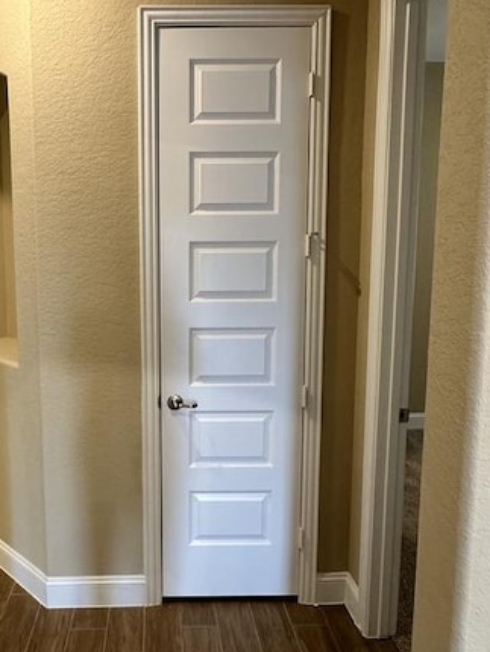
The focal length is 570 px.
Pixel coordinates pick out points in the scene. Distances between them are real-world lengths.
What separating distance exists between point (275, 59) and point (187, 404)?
1.30 m

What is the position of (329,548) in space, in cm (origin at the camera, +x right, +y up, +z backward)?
(32, -89, -240)

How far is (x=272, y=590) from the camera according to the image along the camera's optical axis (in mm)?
2384

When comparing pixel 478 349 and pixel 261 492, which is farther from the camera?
pixel 261 492

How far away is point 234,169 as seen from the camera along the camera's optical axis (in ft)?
6.76

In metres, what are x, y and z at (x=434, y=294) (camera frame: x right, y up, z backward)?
(0.36, 0.06, -1.17)

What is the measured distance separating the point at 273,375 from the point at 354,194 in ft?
2.43

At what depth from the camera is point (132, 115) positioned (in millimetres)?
1987

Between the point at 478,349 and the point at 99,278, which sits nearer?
the point at 478,349

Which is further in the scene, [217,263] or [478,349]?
[217,263]

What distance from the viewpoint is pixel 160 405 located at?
216cm

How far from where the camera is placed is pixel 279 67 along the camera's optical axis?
203cm

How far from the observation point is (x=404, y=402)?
214 cm

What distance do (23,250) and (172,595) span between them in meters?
1.51

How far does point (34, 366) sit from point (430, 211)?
3452 millimetres

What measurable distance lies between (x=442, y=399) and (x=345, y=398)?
116cm

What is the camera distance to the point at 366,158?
2141mm

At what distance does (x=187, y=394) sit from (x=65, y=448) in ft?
1.69

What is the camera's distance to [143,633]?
7.09 feet

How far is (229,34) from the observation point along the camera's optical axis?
1.98 meters

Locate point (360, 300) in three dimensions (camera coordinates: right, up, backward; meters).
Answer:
(0.42, 0.10, -2.23)
